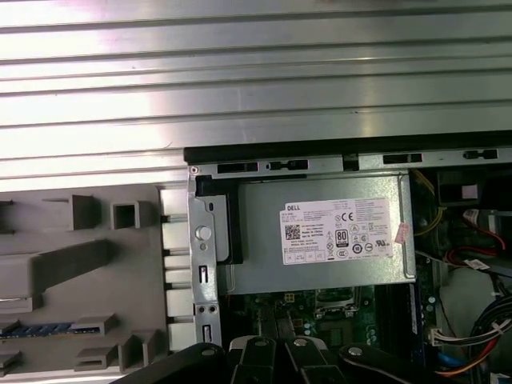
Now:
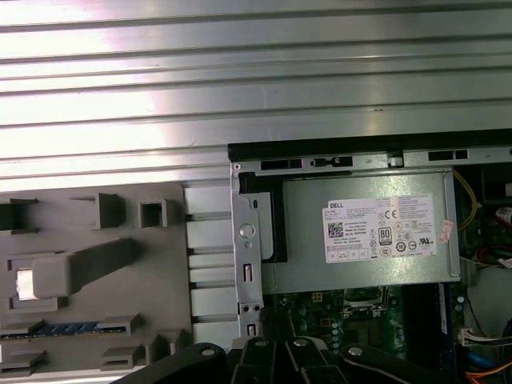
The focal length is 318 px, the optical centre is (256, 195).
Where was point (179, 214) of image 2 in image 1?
[154, 216]
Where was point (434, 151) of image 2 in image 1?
[389, 154]
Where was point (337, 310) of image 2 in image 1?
[310, 310]
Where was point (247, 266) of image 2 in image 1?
[203, 267]
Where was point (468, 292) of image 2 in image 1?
[440, 292]
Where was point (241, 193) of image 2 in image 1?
[197, 196]
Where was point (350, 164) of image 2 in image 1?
[305, 167]
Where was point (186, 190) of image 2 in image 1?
[162, 191]
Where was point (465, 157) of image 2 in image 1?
[419, 160]
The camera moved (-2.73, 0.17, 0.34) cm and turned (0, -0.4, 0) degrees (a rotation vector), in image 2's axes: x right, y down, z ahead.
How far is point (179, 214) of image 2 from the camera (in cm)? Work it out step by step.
In image 1: (154, 216)
Lens distortion: small
With the camera's turn undone = (154, 216) rotated by (0, 0.4, 0) degrees = (156, 216)
Disparity in x = 156 - 179 = -23 px
Pixels from centre = 156 - 256 = -100 px
Depth = (focal length * move right - pixels from centre * move ahead) / disparity = (318 * (-2.73) - (-100) * 0.34) / (-23) = (-868.14 - (-34)) / (-23) = -834.14 / (-23) = 36.3 cm
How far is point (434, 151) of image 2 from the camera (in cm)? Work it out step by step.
In image 1: (389, 154)
Lens distortion: small
With the camera's turn undone = (389, 154) rotated by (0, 0.4, 0) degrees = (392, 154)
Disparity in x = 392 - 434 = -42 px
Pixels from centre = 392 - 256 = 136 px
Depth = (focal length * move right - pixels from centre * move ahead) / disparity = (318 * (-2.73) - 136 * 0.34) / (-42) = (-868.14 - 46.24) / (-42) = -914.38 / (-42) = 21.8 cm
